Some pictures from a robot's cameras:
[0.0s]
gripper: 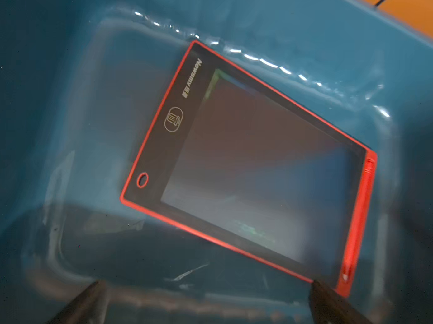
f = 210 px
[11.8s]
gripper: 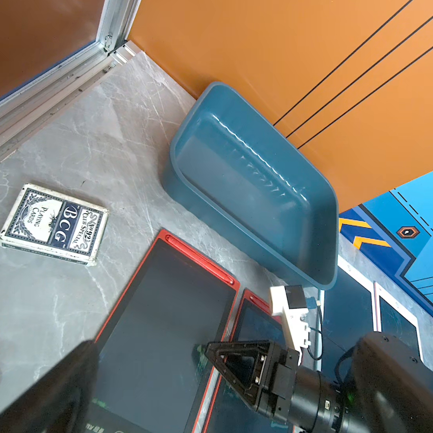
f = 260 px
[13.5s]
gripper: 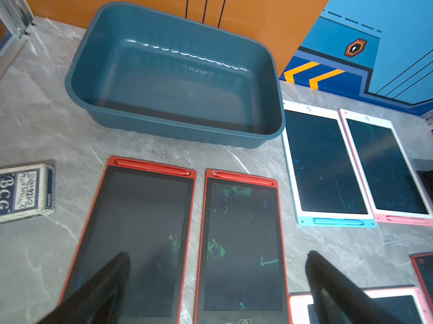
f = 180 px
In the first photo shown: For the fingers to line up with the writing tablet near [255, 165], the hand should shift 4.2 centimeters right.
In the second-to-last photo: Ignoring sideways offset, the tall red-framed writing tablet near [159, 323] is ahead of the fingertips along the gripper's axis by 16.6 centimeters.
